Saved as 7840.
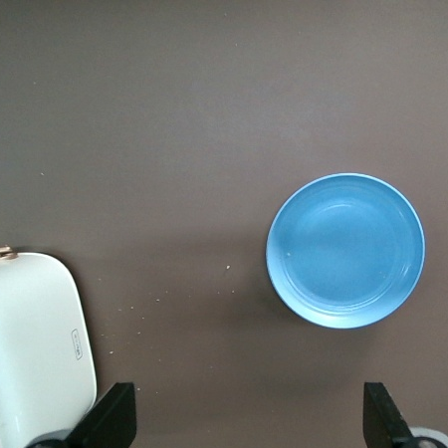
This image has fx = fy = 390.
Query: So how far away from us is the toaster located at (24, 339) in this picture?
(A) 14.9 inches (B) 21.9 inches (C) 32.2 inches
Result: A
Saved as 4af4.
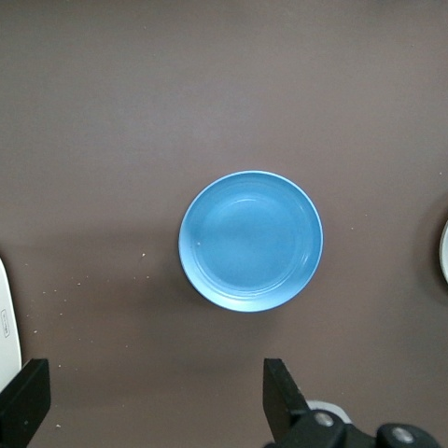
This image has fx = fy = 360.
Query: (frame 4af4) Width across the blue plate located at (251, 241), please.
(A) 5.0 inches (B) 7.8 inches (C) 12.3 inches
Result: B
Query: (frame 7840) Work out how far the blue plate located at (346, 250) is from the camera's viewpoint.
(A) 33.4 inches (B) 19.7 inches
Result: B
